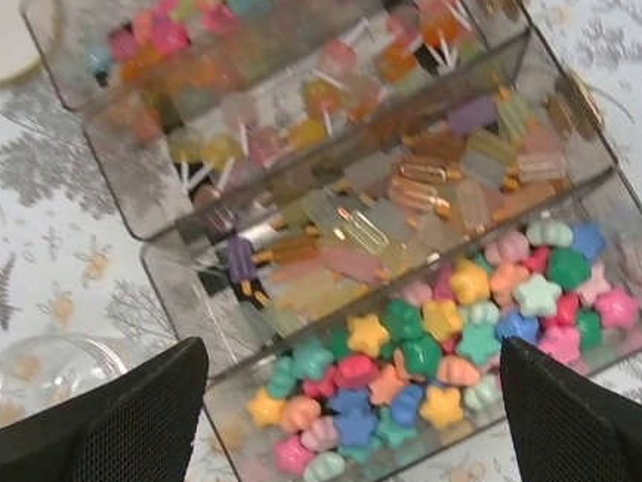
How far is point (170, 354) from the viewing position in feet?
0.42

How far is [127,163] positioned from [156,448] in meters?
0.29

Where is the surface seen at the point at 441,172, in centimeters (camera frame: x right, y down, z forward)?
(6.9, -3.9, 32.9)

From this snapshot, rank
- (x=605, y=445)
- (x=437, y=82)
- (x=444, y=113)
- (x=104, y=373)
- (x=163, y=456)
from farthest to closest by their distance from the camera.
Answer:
(x=104, y=373) → (x=444, y=113) → (x=437, y=82) → (x=163, y=456) → (x=605, y=445)

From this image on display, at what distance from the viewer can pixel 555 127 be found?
30.5 centimetres

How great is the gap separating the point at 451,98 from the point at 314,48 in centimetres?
9.8

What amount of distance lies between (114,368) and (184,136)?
0.485 feet

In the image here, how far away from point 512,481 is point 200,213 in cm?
22.2

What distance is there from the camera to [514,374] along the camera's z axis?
0.13 meters

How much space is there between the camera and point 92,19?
38.2cm

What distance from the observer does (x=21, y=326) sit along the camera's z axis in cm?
37.3

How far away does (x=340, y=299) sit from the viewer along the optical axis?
1.080ft

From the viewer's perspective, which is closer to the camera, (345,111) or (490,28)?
(490,28)

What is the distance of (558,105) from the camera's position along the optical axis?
0.958 feet

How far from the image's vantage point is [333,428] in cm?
30.9

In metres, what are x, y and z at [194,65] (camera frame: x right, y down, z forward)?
(-0.068, -0.094, 0.322)

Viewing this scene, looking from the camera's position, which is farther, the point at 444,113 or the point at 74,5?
the point at 74,5

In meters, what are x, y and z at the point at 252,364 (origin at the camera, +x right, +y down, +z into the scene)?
(-0.033, 0.060, 0.281)

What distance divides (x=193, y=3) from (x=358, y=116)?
130 millimetres

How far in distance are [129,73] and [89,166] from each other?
6.4cm

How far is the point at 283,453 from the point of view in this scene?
318mm

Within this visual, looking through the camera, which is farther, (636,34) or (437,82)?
(636,34)

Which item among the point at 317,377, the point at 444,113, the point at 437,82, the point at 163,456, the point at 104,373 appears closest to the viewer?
the point at 163,456
